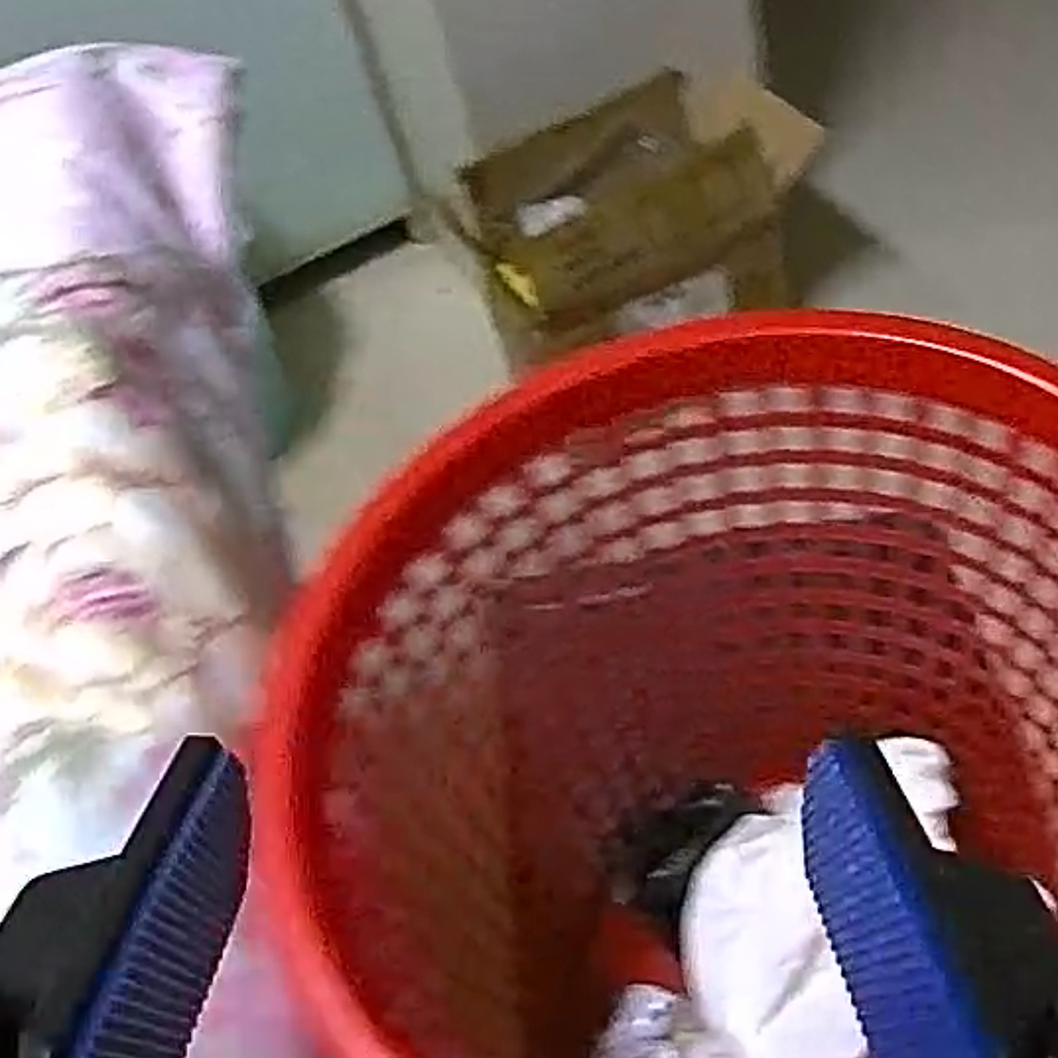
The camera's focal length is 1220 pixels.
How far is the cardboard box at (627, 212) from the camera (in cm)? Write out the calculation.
True size: about 31.7 cm
Edges: (474, 251), (804, 169)
Size in the image = sqrt((804 - 474)^2 + (251 - 169)^2) = 340 px
Depth = focal length * true size / size in the image = 1220 * 31.7 / 340 = 113.7 cm
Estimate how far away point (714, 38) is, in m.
1.14
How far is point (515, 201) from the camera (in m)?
1.13
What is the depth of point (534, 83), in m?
1.09
